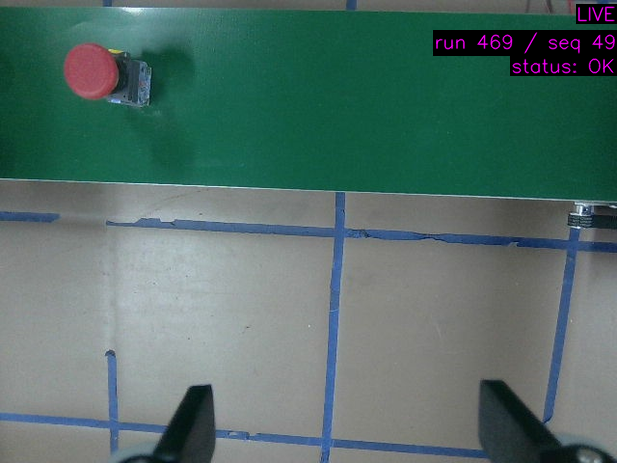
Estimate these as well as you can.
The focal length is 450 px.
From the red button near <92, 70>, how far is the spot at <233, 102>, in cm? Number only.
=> 10.9
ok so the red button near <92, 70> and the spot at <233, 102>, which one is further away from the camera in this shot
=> spot at <233, 102>
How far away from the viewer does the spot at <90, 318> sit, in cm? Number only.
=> 49.7
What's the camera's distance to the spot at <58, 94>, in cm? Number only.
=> 38.9
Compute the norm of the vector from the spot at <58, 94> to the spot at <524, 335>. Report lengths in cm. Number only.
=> 50.7
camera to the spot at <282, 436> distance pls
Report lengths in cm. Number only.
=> 50.7
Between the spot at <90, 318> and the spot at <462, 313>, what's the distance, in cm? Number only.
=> 40.5
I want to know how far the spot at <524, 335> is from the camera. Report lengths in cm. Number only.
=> 47.1
